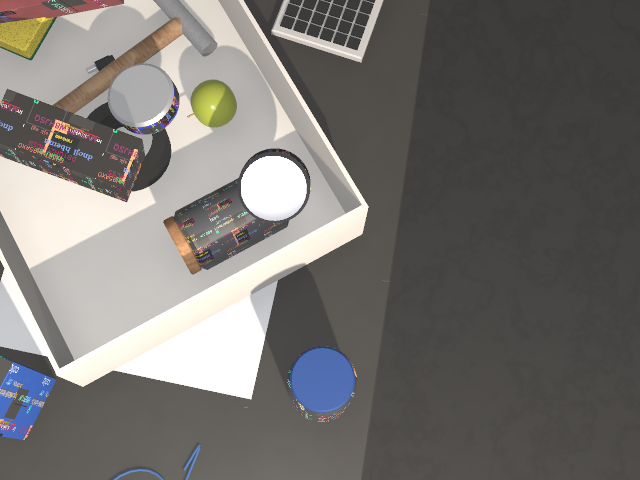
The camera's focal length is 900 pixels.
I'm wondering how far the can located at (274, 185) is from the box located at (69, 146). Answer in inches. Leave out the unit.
9.4

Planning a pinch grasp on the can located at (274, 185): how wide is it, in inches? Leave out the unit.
3.3

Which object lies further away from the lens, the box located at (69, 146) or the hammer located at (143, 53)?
hammer

